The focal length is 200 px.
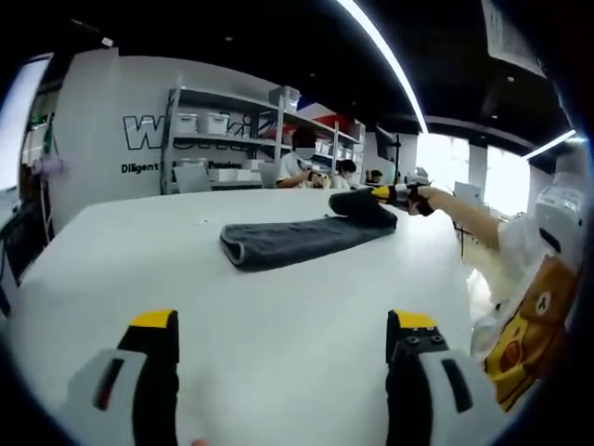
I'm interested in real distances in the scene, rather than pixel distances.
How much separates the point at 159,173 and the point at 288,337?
2.700m

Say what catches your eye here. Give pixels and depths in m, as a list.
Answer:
- white bench (278,325): 0.179 m
- towel (306,236): 0.391 m

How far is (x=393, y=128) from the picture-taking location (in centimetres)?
527.2

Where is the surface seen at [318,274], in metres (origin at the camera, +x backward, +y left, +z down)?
(-0.288, -0.039, 0.076)

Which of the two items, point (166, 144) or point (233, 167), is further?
point (233, 167)

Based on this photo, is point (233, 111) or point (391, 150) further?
point (233, 111)

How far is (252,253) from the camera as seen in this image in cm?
28.2

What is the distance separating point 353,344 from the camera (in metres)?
0.156

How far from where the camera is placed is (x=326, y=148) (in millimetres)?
3677

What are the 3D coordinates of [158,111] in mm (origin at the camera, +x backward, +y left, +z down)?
(-1784, 1759, -1467)

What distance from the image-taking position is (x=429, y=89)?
104.39 inches

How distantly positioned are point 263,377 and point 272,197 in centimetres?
89.3

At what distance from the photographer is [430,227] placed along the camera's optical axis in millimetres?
660

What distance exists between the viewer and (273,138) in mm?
3163

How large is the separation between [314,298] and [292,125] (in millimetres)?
3865

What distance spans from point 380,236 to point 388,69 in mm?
3734

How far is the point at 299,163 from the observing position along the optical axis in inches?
73.61

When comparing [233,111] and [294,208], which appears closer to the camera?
[294,208]
